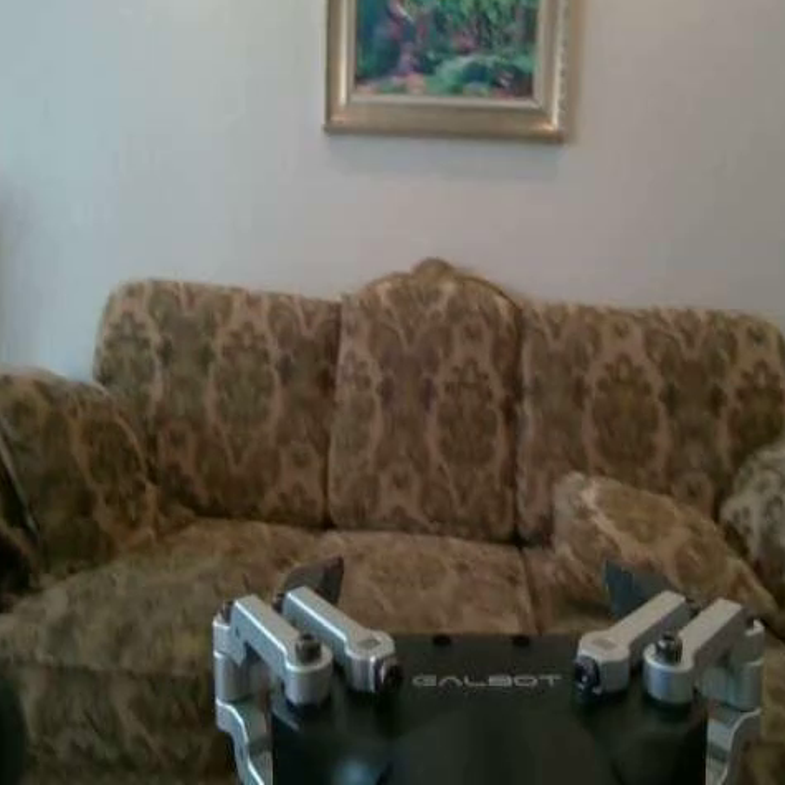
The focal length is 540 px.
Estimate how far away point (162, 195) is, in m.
1.903
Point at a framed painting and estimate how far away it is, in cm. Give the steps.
Location: (460, 65)
Endpoints: (328, 63), (566, 66)
Apparent size = √((566 - 328)² + (66 - 63)²) = 238 px
True size ≈ 79.4 cm
Distance from the camera = focal length · true size / apparent size = 540 · 79.4 / 238 = 180.2 cm
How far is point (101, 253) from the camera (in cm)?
193.0
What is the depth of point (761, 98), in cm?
173.7
